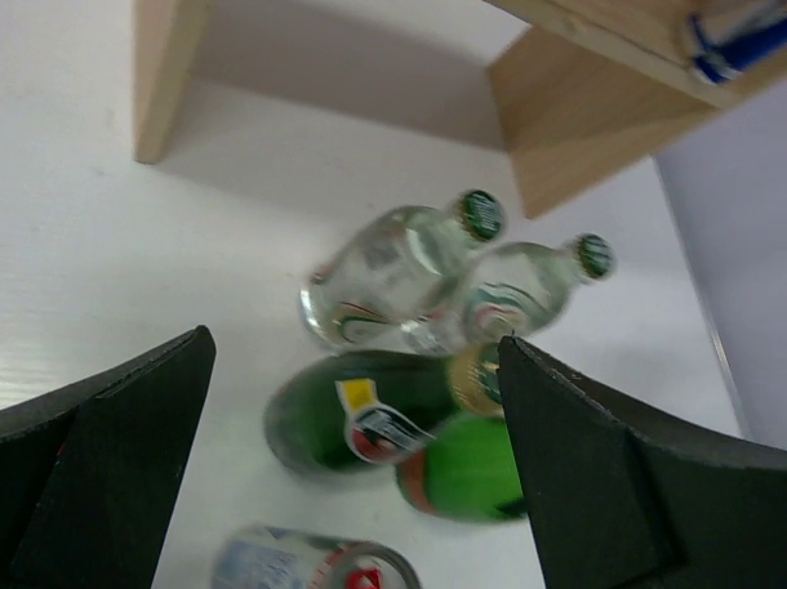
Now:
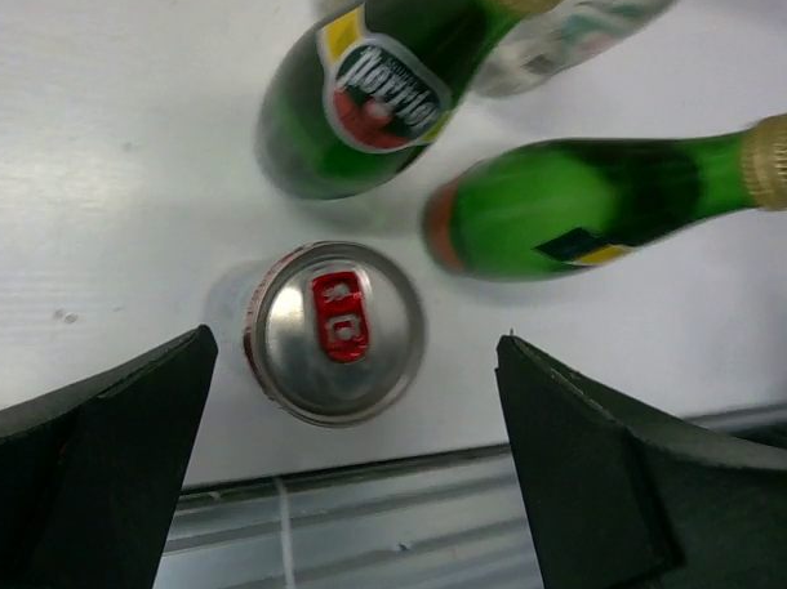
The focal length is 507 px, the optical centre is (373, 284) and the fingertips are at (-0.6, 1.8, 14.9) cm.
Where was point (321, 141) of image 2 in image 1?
[326, 442]
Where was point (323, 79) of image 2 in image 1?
[344, 418]
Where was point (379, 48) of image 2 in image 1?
[388, 412]
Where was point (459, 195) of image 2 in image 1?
[429, 454]
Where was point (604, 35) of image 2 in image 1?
[523, 313]
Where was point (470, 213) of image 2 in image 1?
[436, 468]
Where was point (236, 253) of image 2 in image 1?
[244, 514]
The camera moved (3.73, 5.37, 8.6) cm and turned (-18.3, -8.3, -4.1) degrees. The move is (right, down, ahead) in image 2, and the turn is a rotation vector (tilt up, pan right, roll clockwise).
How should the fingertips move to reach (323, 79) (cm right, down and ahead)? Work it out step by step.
Match in image 1: (344, 418)
Lens distortion: small
Corrected for the turn = (344, 418) rotated by (18.3, 8.3, 4.1) degrees = (414, 253)
Parallax in y = 253 - 79 = 174 px
Pixels from centre = 253 - 284 = -31 px
Depth = (focal length × move down - pixels from centre × move ahead) / parallax = (507 × 5.37 - (-31) × 8.6) / 174 = (2722.59 - (-266.6)) / 174 = 2989.19 / 174 = 17.2 cm
Right of the camera = (x - centre x) × depth / focal length = (323 - 373) × 17.2 / 507 = -1.7 cm
Down from the camera = (y - centre y) × depth / focal length = (79 - 284) × 17.2 / 507 = -7.0 cm
From the fingertips = (right, down, depth) - fingertips = (-1.7, -7.0, 17.2) - (-0.6, 1.8, 14.9) = (-1.1, -8.8, 2.3) cm
If I closed now, would that point be between the fingertips? no
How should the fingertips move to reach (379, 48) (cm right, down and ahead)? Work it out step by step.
Match in image 1: (388, 412)
Lens distortion: small
Corrected for the turn = (388, 412) rotated by (18.3, 8.3, 4.1) degrees = (458, 251)
Parallax in y = 251 - 48 = 203 px
Pixels from centre = 251 - 284 = -33 px
Depth = (focal length × move down - pixels from centre × move ahead) / parallax = (507 × 5.37 - (-33) × 8.6) / 203 = (2722.59 - (-283.8)) / 203 = 3006.39 / 203 = 14.8 cm
Right of the camera = (x - centre x) × depth / focal length = (379 - 373) × 14.8 / 507 = 0.2 cm
Down from the camera = (y - centre y) × depth / focal length = (48 - 284) × 14.8 / 507 = -6.9 cm
From the fingertips = (right, down, depth) - fingertips = (0.2, -6.9, 14.8) - (-0.6, 1.8, 14.9) = (0.8, -8.7, -0.1) cm
If I closed now, would that point be between the fingertips? no
